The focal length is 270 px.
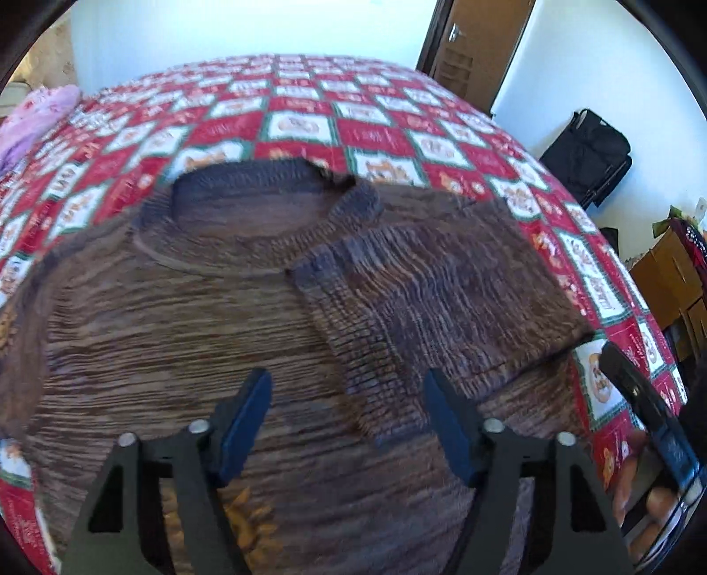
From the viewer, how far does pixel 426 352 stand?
145 mm

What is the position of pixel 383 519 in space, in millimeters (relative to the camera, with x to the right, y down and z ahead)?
(18, 106, 99)

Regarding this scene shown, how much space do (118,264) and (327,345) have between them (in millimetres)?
156

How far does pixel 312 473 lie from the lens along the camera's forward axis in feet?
0.353

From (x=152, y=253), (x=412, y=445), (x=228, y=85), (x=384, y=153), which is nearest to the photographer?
(x=412, y=445)

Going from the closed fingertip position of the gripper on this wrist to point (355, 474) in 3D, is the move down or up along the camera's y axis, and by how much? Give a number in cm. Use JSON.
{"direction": "down", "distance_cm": 4.8}

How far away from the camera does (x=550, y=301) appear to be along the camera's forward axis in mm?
181

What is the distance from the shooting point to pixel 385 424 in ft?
0.412

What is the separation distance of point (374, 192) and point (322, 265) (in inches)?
3.33

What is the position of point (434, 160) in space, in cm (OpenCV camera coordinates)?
(11.2, -17.8, 29.5)

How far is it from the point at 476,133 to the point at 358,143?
0.299 m

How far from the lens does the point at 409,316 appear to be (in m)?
0.153

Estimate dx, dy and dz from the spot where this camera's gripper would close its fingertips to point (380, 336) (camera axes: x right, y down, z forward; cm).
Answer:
(1.9, -1.6, 1.3)

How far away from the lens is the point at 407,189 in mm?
227

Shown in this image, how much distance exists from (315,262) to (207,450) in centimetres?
12.0

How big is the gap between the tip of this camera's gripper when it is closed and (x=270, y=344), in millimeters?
42

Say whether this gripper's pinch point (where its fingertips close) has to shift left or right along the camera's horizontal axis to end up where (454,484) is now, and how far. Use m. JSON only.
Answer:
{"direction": "right", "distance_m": 0.059}

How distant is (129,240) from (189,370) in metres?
0.115

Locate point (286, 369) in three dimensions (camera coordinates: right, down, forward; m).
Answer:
(-0.030, 0.035, 0.132)

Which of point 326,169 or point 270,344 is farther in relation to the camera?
point 326,169

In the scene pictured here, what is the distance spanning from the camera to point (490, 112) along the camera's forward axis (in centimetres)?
176.4

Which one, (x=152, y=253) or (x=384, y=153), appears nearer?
(x=152, y=253)

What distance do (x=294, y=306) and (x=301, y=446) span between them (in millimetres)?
76

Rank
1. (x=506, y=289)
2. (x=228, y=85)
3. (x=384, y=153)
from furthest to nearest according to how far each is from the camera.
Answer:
(x=228, y=85) → (x=384, y=153) → (x=506, y=289)

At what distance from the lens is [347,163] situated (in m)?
0.251

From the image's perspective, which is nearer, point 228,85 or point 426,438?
point 426,438

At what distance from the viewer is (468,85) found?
1473 millimetres
